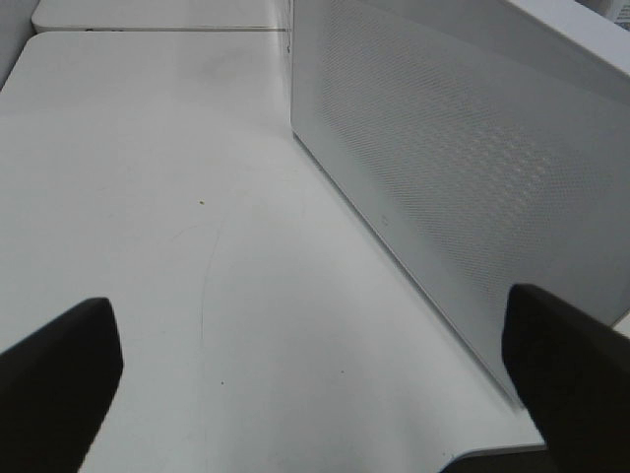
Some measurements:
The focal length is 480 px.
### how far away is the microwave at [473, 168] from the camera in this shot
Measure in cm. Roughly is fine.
Approx. 31cm.

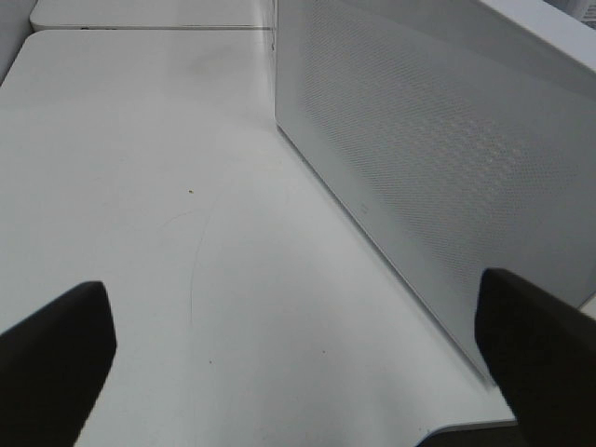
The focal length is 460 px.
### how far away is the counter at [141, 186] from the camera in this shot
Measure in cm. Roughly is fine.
Approx. 48cm.

